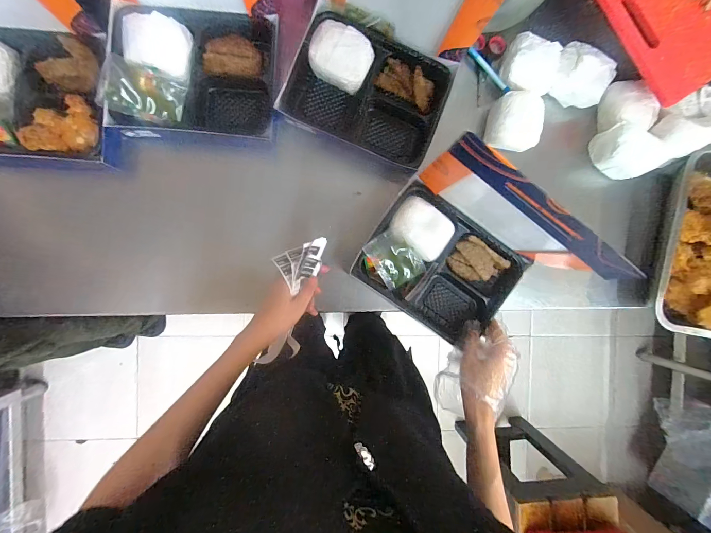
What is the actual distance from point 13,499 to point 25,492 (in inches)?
3.63

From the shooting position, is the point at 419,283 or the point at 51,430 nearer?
the point at 419,283

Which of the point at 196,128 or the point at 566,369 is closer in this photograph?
the point at 196,128

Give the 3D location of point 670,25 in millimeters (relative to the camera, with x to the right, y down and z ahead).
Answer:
(421, -322, 420)

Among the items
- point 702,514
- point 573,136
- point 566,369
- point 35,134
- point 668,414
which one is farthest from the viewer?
point 566,369

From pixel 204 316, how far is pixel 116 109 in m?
1.065

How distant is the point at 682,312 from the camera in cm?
49.3

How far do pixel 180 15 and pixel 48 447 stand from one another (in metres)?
1.501

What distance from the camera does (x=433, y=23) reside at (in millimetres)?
434

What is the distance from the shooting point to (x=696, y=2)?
41.8 centimetres

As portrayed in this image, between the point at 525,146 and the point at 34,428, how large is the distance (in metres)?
1.721

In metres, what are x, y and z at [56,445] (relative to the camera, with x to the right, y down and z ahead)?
(-1.088, 0.654, 1.148)

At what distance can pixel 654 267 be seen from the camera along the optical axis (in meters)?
0.482

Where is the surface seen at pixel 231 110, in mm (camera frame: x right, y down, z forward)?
(-177, -224, 452)

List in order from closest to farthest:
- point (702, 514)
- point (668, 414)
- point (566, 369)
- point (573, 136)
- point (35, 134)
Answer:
point (35, 134), point (573, 136), point (702, 514), point (668, 414), point (566, 369)

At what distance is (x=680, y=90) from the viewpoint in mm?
431

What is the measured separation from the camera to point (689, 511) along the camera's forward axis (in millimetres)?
1060

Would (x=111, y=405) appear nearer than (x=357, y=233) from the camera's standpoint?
No

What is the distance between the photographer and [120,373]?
1.195 m

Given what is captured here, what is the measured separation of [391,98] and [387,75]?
0.103 ft

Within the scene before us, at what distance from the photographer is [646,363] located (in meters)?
1.288

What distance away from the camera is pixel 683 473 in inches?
43.53

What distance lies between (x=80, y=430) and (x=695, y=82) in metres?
1.868
